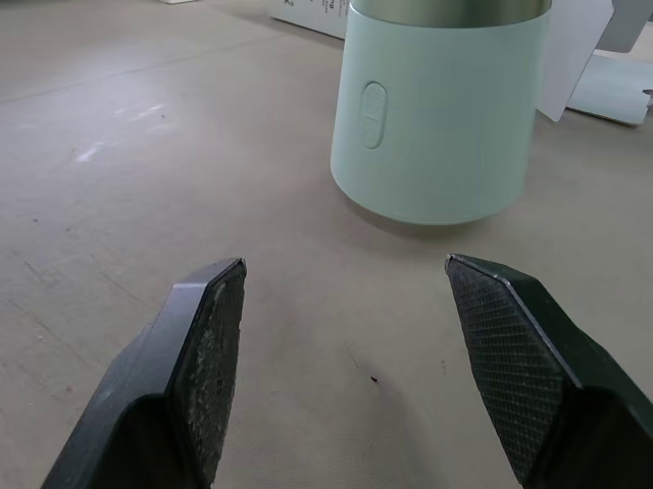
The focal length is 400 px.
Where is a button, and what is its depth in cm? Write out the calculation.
Pixel: (374, 97)
Edges: (369, 148), (376, 83)
Apparent size = sqrt((376 - 369)**2 + (148 - 83)**2) = 65 px
Actual size ~ 2.2 cm
Depth = focal length * actual size / apparent size = 400 * 2.2 / 65 = 13.5 cm
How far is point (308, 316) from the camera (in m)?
0.13
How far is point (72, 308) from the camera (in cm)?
12.8
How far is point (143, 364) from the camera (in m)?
0.06
